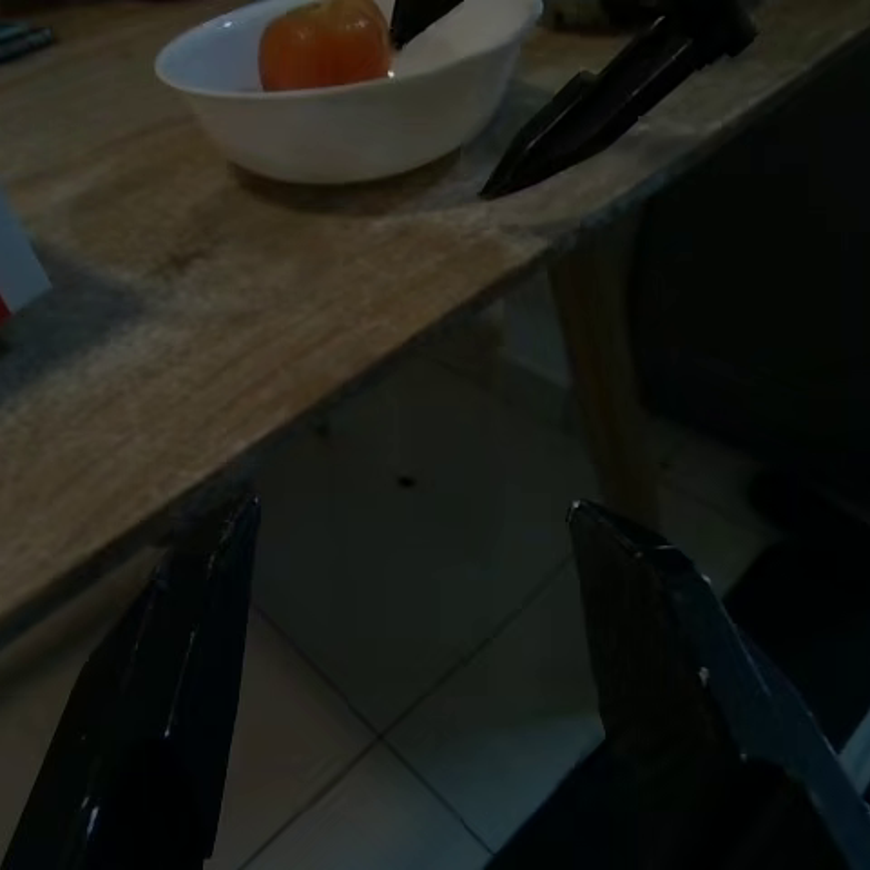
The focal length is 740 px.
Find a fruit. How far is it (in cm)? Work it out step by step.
Position in the image: (325, 44)
Edges: (259, 51), (389, 36)
Size in the image = √((389 − 259)² + (51 − 36)²) = 131 px
Actual size ≈ 5.5 cm
Depth = focal length × actual size / size in the image = 740 × 5.5 / 131 = 31.1 cm
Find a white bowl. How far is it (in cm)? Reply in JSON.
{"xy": [367, 131], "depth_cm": 27.4}
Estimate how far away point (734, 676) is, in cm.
7.0
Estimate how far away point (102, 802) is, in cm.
6.2
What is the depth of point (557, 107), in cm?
27.1
